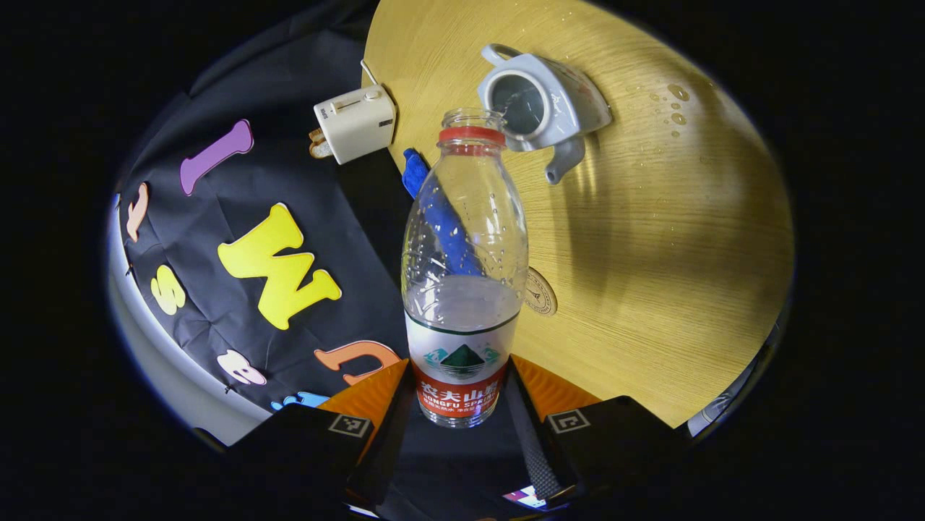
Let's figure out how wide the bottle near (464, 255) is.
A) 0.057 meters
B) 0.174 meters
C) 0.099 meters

A

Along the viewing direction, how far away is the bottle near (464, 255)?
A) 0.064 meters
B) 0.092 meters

B

